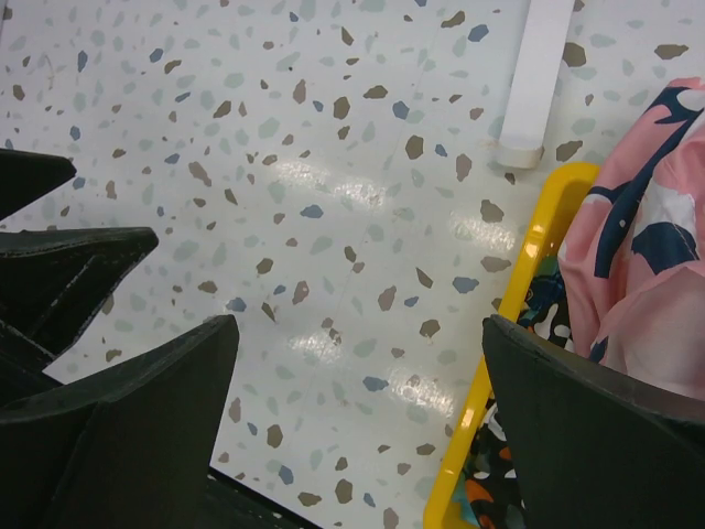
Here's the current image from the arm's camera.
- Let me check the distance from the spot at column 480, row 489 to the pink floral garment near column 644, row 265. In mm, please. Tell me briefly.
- approx 164 millimeters
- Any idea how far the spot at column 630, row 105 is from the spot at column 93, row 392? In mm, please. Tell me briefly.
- It's about 353 millimeters.
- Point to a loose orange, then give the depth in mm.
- I don't see the loose orange anywhere in the frame.
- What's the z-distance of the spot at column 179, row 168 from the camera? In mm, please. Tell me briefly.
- Roughly 393 millimeters from the viewpoint.
